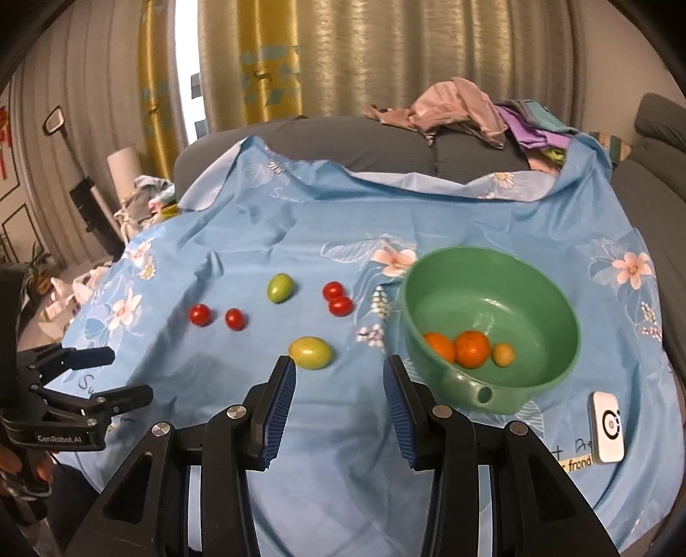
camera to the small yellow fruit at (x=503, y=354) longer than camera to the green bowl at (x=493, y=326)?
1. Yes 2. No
2

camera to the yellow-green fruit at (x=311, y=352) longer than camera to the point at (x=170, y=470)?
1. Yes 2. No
1

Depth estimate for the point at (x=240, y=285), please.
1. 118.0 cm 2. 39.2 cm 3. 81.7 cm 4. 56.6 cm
2

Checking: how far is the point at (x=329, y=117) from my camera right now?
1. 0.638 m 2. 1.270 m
1

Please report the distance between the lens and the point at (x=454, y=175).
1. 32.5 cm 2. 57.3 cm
2

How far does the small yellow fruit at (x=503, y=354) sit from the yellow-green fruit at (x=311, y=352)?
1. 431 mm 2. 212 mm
2

